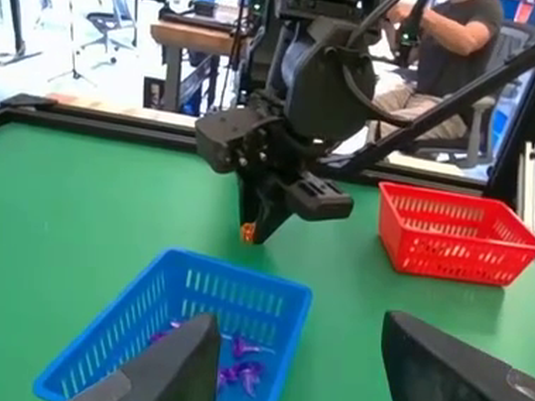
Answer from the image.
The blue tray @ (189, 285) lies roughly 24 cm from the fingertips.
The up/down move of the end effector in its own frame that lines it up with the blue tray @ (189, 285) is 8 cm down.
